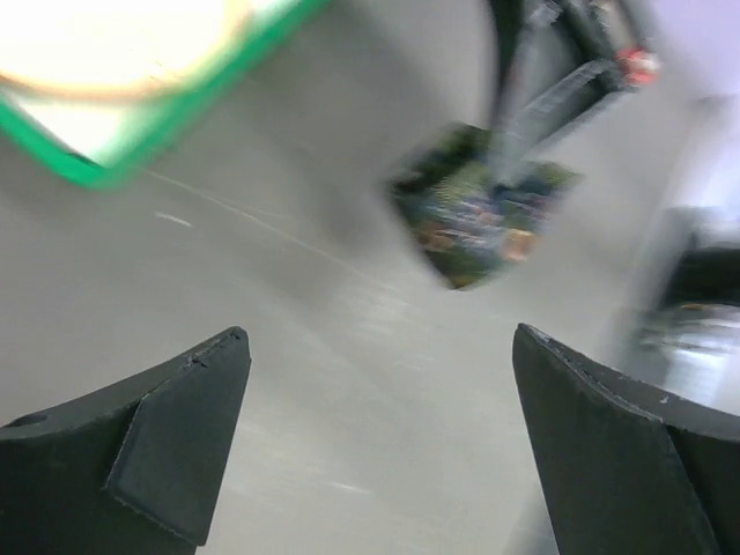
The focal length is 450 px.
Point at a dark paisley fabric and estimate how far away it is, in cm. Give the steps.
Position in the image: (474, 228)
Edges: (436, 144), (531, 249)
Size in the image = sqrt((531 - 436)^2 + (249 - 144)^2) = 142 px
True size ≈ 8.4 cm
Depth = focal length * true size / size in the image = 450 * 8.4 / 142 = 26.6 cm
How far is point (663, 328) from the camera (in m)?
0.545
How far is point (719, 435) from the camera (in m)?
0.060
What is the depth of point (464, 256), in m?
0.251
